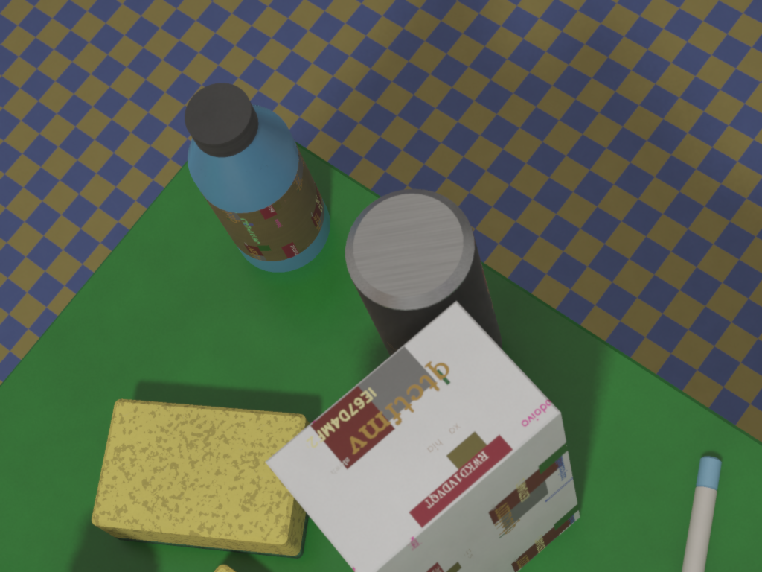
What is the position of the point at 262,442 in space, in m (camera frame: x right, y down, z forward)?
(-0.055, 0.072, 0.675)

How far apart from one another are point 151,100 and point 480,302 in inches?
51.92

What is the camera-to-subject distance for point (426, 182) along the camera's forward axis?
1770 millimetres

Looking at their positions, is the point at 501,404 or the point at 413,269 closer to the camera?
the point at 501,404

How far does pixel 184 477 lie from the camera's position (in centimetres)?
67.5

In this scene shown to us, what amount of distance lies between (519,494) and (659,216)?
118.5cm

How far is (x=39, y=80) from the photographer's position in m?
1.916

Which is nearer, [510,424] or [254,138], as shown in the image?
[510,424]

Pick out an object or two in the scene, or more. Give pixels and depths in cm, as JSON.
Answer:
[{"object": "bottle", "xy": [255, 179], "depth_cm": 65.8}, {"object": "can", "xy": [417, 265], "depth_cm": 58.7}]

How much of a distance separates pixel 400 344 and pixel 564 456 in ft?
0.323

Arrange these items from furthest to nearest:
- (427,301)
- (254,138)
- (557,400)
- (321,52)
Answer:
(321,52), (557,400), (254,138), (427,301)

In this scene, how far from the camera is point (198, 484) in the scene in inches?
26.47

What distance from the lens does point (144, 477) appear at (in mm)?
678

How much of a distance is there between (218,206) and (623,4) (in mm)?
1236

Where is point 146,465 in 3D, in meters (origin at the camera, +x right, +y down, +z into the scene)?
(-0.108, 0.083, 0.680)

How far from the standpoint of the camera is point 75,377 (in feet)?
2.435

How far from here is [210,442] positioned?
26.72 inches

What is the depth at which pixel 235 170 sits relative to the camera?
0.652 m
